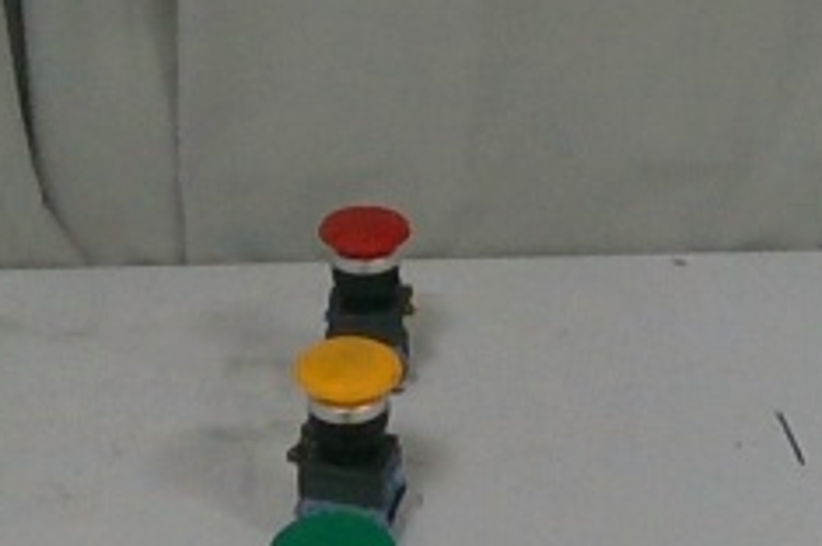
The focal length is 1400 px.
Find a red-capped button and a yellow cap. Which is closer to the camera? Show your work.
Red-capped button: at (362, 232), depth ≈ 57.6 cm
Yellow cap: at (348, 372), depth ≈ 48.0 cm
Depths: 48.0 < 57.6
Closer: yellow cap
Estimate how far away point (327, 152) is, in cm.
66.3
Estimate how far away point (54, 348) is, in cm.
64.7
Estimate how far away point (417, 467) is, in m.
0.559
